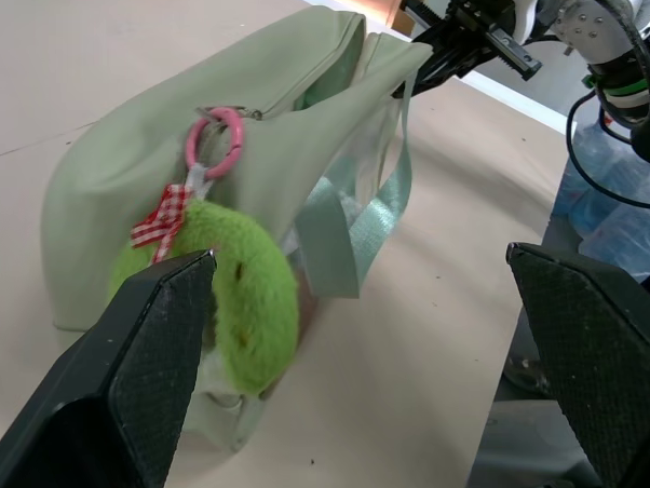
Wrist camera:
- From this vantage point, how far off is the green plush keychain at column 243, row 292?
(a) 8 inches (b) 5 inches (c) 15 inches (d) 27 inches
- (b)
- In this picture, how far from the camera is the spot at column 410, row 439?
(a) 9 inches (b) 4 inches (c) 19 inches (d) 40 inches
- (a)
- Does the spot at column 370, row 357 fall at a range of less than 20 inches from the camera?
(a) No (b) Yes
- (b)
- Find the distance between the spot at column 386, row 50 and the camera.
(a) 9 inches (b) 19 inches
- (a)
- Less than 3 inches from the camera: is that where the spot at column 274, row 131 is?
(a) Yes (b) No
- (b)
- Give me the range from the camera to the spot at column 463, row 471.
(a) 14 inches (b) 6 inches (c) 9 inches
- (c)
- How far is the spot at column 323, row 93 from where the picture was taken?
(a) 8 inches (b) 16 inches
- (a)
